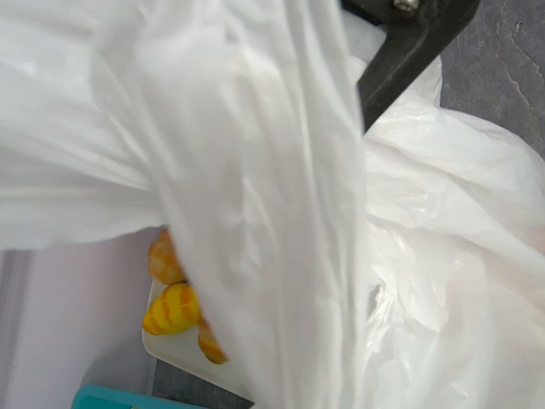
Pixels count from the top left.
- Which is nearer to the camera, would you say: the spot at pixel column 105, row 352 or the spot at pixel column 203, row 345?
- the spot at pixel column 203, row 345
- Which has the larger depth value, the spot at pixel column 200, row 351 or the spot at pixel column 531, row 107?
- the spot at pixel column 200, row 351
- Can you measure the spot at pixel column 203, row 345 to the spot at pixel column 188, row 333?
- 3.0 inches
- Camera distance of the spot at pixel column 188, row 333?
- 19.1 inches
